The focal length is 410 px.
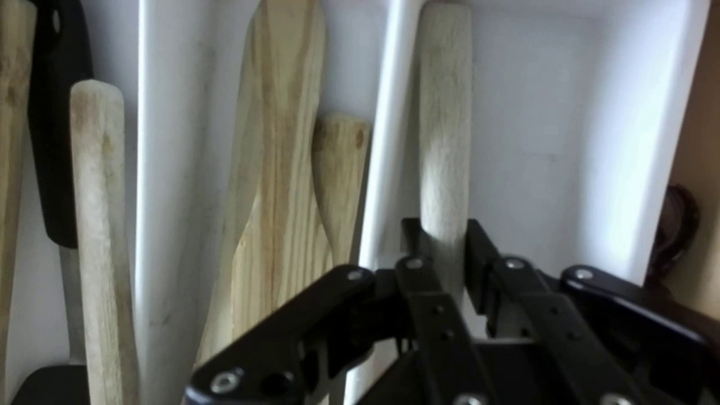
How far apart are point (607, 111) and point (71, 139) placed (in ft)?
0.713

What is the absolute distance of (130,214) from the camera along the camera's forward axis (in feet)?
0.636

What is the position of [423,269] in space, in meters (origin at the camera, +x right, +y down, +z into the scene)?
(0.019, 0.020, 0.126)

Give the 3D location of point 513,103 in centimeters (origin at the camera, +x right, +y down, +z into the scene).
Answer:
(6.3, -4.2, 17.2)

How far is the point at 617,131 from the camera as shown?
6.10 inches

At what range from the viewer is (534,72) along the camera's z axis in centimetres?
16.7

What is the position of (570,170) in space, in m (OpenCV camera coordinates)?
(0.090, -0.015, 0.180)

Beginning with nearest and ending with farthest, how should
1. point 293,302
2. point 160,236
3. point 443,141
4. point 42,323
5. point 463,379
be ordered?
point 463,379 → point 293,302 → point 443,141 → point 160,236 → point 42,323

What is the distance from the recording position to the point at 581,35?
0.527ft

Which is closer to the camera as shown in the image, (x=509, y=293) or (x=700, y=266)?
(x=509, y=293)

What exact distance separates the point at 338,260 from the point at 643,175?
0.121 m

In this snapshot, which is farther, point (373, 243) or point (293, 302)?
point (373, 243)

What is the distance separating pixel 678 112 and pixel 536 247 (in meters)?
0.077

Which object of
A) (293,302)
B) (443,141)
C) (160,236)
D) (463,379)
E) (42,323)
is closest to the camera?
(463,379)

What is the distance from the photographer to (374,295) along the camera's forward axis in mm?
121

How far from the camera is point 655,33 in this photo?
5.48 inches

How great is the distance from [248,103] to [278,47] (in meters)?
0.026

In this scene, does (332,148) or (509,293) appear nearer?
(509,293)

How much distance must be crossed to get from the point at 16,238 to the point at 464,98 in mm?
192

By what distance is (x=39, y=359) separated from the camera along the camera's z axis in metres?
0.196

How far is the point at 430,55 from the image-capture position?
0.148 meters

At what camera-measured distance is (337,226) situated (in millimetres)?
181

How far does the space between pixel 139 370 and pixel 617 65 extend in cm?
22.8
